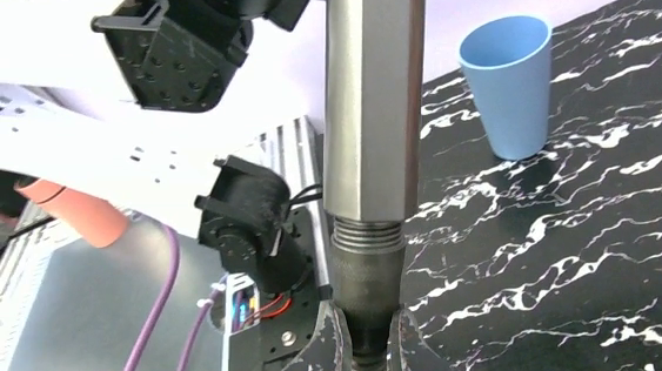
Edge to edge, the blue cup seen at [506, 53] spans 8 centimeters.
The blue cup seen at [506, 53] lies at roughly 47 centimeters from the camera.
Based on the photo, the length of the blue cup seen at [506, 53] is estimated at 14 centimeters.
